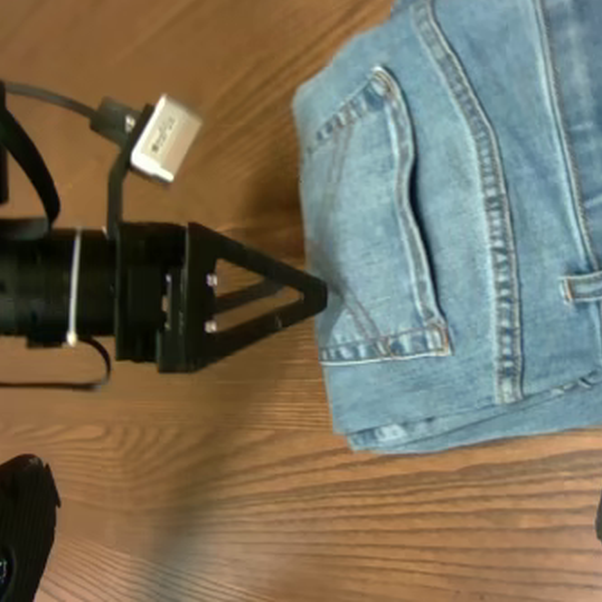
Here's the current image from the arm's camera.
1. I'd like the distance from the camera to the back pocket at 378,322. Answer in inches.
11.8 inches
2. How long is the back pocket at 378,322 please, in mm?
144 millimetres
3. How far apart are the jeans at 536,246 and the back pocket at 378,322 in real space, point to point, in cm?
8.6 centimetres
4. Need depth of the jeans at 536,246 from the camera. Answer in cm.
25.6 centimetres
